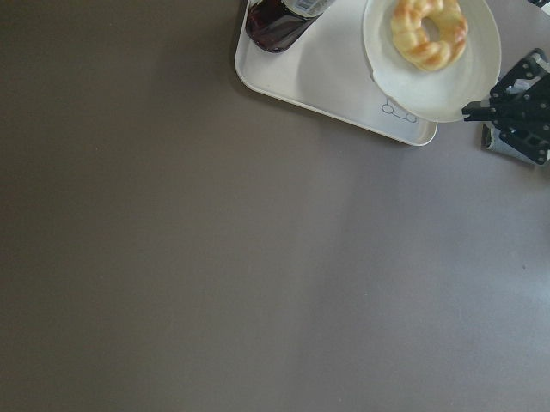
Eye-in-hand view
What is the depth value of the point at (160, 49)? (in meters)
0.453
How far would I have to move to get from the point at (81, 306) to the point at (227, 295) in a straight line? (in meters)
0.157
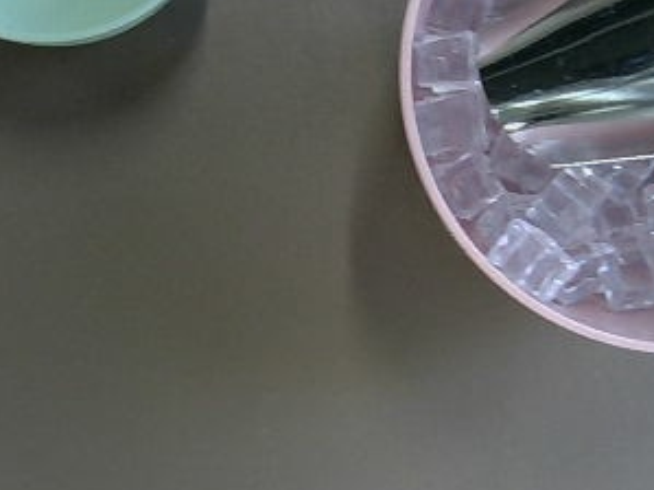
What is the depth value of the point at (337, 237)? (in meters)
0.442
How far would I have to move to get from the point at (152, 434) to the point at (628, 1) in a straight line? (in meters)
0.257
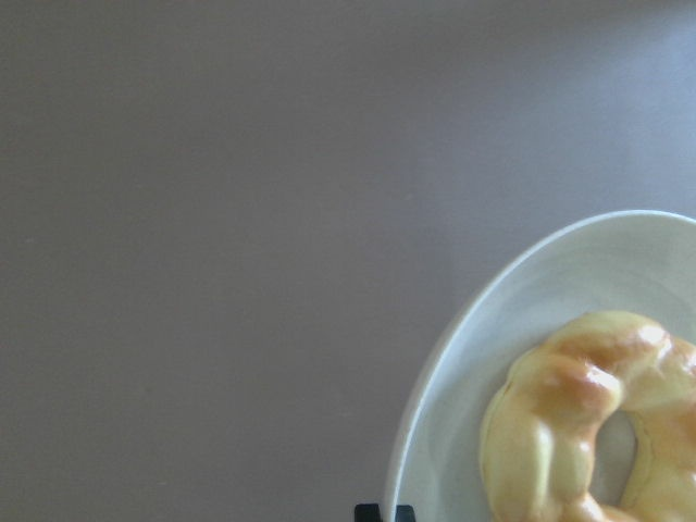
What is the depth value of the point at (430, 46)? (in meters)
0.245
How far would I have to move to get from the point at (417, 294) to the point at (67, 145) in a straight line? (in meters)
0.165
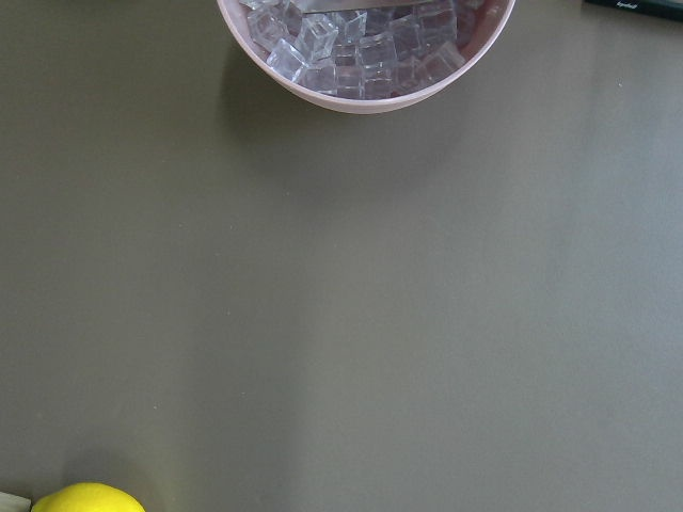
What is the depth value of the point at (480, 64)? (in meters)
0.407
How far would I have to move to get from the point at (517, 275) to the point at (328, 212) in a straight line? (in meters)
0.161
